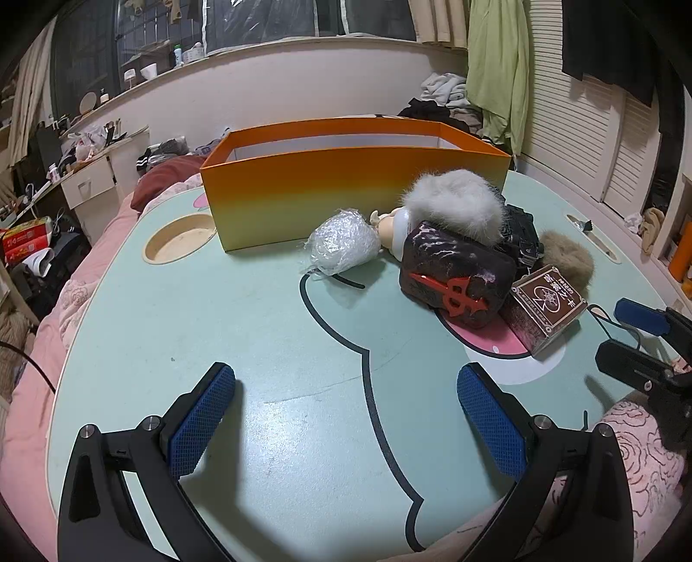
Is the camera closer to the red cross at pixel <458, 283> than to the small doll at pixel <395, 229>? Yes
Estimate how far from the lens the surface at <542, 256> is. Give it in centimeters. Around 15.0 centimeters
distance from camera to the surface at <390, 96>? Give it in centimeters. Around 115.1 centimeters
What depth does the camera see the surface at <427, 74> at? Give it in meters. Around 1.061 meters
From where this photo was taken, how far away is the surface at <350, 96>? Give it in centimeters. Around 113.0 centimeters
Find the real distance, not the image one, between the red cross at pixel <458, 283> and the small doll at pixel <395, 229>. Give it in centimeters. Around 5.2 centimeters
